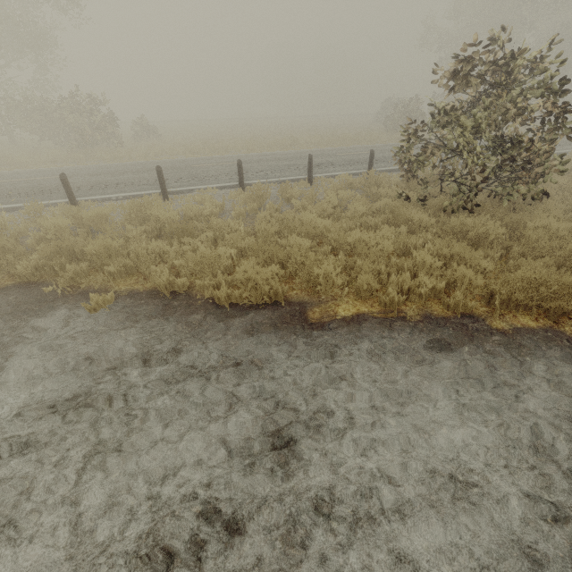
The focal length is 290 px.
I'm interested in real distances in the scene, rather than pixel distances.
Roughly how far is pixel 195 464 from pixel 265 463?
2.27 feet

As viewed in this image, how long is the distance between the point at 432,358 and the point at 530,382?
1.09 meters

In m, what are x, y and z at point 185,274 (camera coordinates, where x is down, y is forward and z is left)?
(-0.22, 5.56, 1.96)

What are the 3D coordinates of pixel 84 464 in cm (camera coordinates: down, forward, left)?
(176, 282, 199)

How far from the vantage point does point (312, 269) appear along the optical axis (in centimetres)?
486

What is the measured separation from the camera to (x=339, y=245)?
6004mm

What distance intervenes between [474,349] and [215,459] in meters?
3.51

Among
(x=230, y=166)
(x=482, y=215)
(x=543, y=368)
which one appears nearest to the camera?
(x=543, y=368)

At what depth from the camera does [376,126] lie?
1225 inches

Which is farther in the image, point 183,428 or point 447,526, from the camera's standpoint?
point 183,428

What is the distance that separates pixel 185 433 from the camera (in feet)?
10.0

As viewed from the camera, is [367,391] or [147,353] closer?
[367,391]

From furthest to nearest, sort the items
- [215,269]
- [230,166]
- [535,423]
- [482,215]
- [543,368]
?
1. [230,166]
2. [482,215]
3. [215,269]
4. [543,368]
5. [535,423]

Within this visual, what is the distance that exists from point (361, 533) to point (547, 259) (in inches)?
216

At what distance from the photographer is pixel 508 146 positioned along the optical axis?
615cm

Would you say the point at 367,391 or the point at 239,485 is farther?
the point at 367,391

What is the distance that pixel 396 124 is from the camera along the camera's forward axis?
2614 centimetres

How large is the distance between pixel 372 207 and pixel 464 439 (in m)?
6.51

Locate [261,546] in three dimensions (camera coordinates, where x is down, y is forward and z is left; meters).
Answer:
(2.07, 2.27, 0.20)

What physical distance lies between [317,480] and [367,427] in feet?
2.48

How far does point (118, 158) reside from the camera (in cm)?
1680

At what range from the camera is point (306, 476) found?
8.77ft

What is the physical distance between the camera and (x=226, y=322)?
14.7ft
